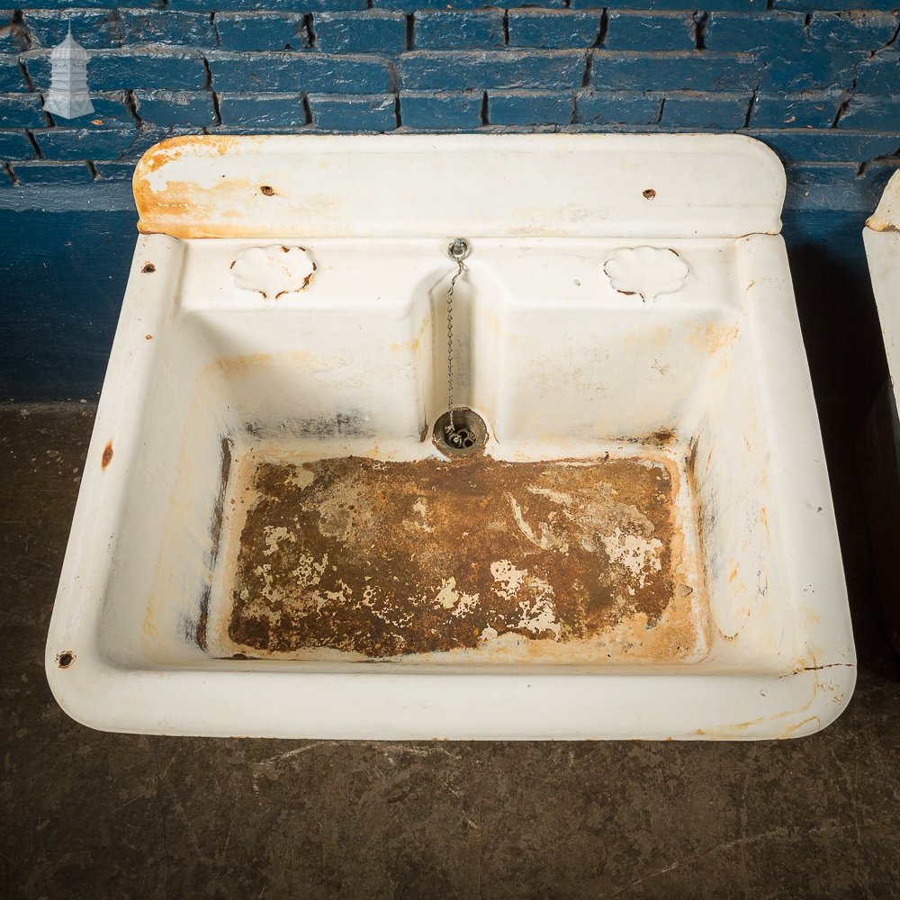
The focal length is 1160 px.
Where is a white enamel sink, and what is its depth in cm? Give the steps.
Position in the image: (429, 551)
Edge pixels: (89, 459), (818, 437)
Size in pixels = sqrt((818 - 89)**2 + (459 - 437)**2) = 729 px
Real size ~ 81.8 cm
Depth = focal length * real size / size in pixels = 1160 * 81.8 / 729 = 130.2 cm
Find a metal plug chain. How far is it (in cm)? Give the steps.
Position in the image: (456, 257)
Edge pixels: (451, 443), (456, 238)
Size in pixels = sqrt((456 - 451)**2 + (443 - 238)**2) = 205 px
Real size ~ 23.0 cm
Depth = focal length * real size / size in pixels = 1160 * 23.0 / 205 = 130.1 cm
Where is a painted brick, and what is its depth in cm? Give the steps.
Position in the image: (299, 74)
Edge pixels: (211, 70), (391, 76)
Size in pixels = sqrt((391 - 211)**2 + (76 - 70)**2) = 180 px
Real size ~ 19.4 cm
Depth = focal length * real size / size in pixels = 1160 * 19.4 / 180 = 125.0 cm
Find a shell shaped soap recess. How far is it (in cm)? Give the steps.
Position in the image: (274, 270)
Edge pixels: (231, 271), (315, 269)
Size in pixels = sqrt((315 - 231)**2 + (271 - 269)**2) = 84 px
Real size ~ 9.4 cm
Depth = focal length * real size / size in pixels = 1160 * 9.4 / 84 = 129.8 cm
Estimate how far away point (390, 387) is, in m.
1.386
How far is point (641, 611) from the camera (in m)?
1.328
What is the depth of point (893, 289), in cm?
131.4
